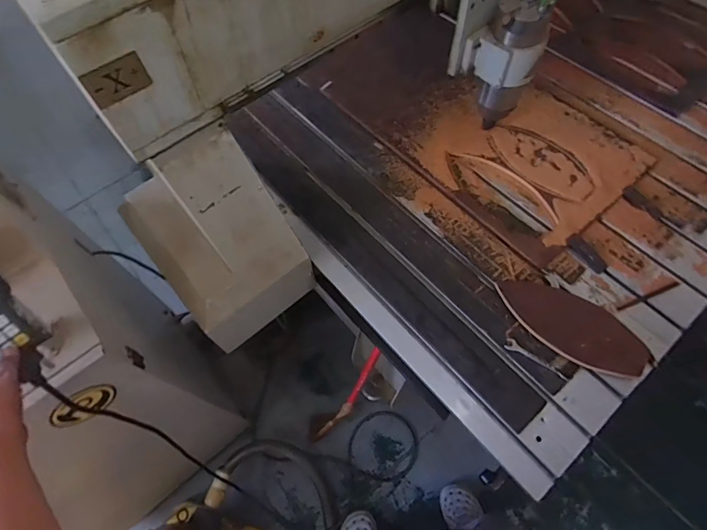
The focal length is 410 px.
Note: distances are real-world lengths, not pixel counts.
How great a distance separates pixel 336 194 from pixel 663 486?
163.0 cm

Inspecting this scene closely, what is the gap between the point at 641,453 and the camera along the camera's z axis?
61.41 inches

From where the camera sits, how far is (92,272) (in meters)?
0.980

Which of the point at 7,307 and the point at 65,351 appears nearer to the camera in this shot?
the point at 7,307

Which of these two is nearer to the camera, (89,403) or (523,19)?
(89,403)

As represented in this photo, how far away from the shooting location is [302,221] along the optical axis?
97.1cm

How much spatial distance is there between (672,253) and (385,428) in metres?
0.982

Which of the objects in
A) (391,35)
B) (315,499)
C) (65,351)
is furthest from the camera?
(315,499)

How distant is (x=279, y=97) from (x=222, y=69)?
0.524 meters

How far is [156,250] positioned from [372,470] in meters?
0.998

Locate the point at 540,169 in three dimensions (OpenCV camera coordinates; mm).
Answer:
(446, -228, 987)

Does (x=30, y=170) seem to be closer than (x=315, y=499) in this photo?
No

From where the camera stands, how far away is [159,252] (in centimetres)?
88.7

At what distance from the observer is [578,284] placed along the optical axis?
2.845 feet

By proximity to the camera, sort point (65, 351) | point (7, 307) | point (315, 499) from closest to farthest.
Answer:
point (7, 307) < point (65, 351) < point (315, 499)

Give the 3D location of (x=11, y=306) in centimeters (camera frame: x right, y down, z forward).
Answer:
(-43.7, 5.3, 52.9)

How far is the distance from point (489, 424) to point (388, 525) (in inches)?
30.92

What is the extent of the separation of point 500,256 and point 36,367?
0.839 m

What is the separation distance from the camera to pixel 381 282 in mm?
886

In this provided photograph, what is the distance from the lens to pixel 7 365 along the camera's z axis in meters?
0.493

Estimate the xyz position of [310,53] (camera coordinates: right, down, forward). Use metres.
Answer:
(-0.078, -0.380, 0.743)

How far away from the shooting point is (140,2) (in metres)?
0.515

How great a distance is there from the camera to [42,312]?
0.672m
